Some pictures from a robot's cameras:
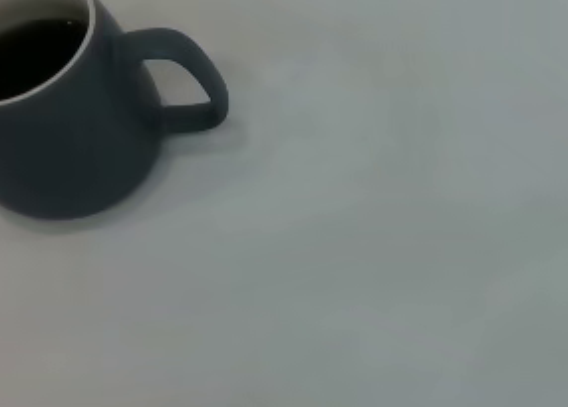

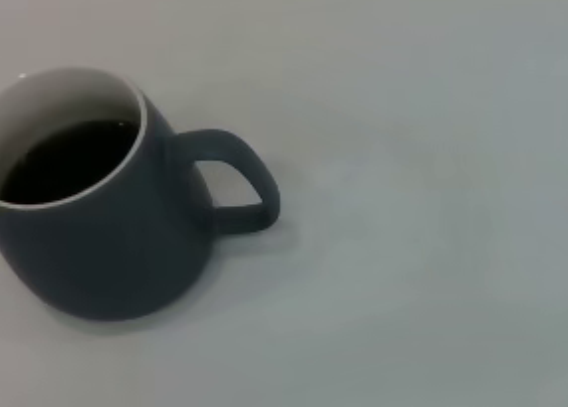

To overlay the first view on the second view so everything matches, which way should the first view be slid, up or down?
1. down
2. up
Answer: 1.
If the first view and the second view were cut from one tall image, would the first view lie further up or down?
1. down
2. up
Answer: 1.
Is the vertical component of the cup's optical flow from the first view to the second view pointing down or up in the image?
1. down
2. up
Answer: 1.
